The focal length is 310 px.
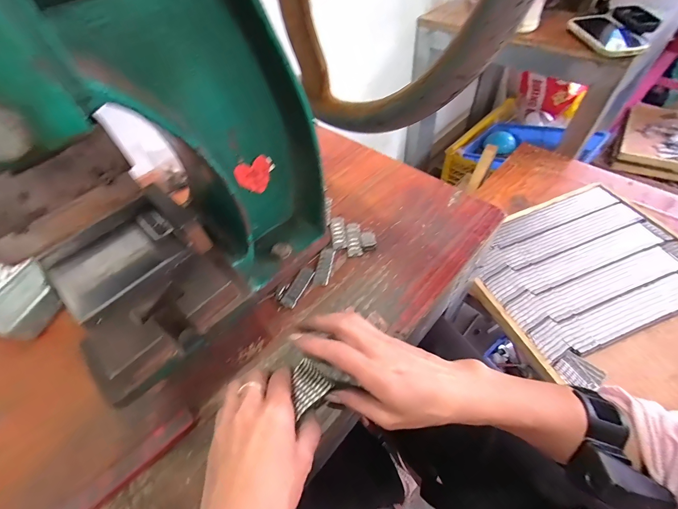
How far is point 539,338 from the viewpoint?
498mm

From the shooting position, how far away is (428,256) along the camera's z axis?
0.379 metres

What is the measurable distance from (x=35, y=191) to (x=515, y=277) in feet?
2.098

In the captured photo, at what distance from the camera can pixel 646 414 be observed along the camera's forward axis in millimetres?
268

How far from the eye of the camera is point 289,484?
0.679 feet

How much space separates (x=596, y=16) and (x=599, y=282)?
24.84 inches

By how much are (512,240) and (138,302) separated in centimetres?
62.5

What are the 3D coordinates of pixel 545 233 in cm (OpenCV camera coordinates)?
(41.1, -4.2, 62.2)

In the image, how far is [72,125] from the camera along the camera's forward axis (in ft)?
0.456

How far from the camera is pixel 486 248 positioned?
23.45 inches

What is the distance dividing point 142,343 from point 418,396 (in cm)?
21.3

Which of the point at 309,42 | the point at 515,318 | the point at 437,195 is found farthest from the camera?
the point at 515,318

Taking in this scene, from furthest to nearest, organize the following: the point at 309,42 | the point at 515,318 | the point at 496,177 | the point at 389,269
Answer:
the point at 496,177 > the point at 515,318 > the point at 389,269 > the point at 309,42

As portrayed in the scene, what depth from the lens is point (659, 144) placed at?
1.263 metres

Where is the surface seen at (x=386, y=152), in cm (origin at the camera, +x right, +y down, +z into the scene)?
(18.1, -39.1, 118.5)

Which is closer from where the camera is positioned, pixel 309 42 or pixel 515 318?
pixel 309 42

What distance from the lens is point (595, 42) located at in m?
0.620

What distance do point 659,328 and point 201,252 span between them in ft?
2.244

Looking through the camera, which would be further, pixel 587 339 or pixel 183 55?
pixel 587 339

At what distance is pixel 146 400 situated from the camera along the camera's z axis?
0.308m

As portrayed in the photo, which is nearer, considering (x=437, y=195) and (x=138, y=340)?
(x=138, y=340)

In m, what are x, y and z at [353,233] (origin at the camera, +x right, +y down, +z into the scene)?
(0.018, -0.028, 0.409)

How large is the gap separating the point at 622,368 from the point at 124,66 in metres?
0.696
